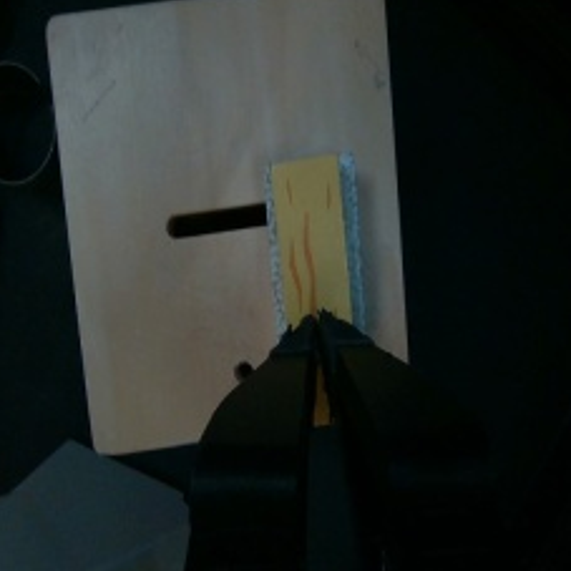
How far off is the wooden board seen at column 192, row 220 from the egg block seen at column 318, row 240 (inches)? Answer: 2.7 inches
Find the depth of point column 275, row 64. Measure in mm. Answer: 171 millimeters
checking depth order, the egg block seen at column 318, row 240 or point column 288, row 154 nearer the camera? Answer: The egg block seen at column 318, row 240
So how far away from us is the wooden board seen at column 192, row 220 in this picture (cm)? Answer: 17.9 centimeters
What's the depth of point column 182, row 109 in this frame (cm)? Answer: 17.2 centimeters
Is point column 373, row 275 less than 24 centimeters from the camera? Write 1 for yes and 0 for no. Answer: 1
